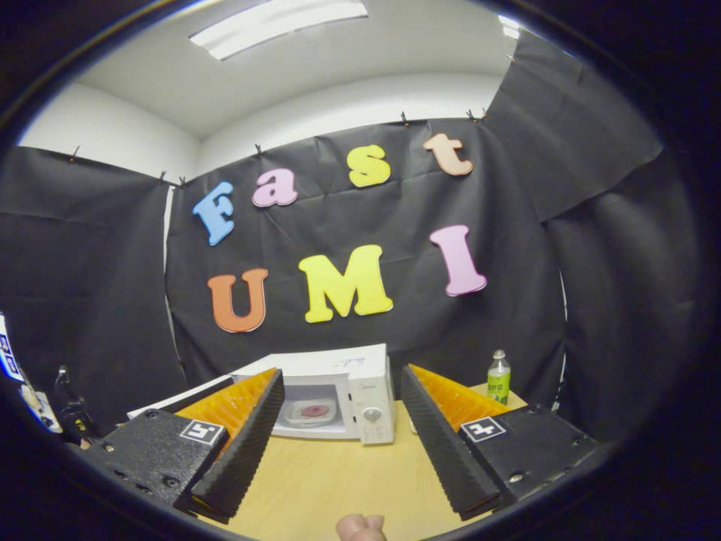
the spot at (x=285, y=151) or the spot at (x=505, y=303) in front: the spot at (x=505, y=303)
the spot at (x=298, y=242) depth from viewpoint: 0.98 meters
the spot at (x=425, y=345) range from camera: 0.83 meters
the spot at (x=261, y=336) distance from lens: 0.90 meters
the spot at (x=173, y=208) depth: 0.93 meters
the spot at (x=355, y=258) observed depth: 0.94 meters
the spot at (x=298, y=242) distance from the spot at (x=425, y=345): 0.69 meters
